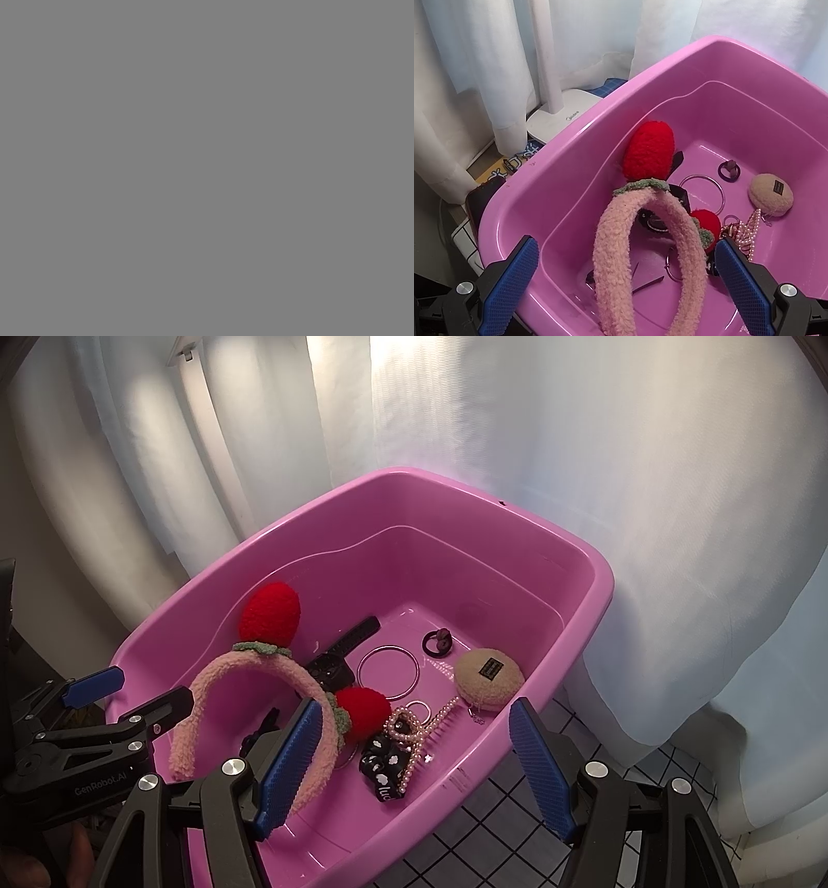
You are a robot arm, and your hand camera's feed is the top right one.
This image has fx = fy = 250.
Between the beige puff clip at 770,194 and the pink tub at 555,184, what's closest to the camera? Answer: The pink tub
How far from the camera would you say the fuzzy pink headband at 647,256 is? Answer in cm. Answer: 29.4 cm
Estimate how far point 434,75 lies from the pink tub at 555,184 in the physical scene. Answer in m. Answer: 0.278 m
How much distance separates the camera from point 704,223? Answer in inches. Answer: 10.8 in
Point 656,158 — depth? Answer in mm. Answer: 214 mm
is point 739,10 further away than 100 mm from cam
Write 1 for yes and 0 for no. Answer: 1
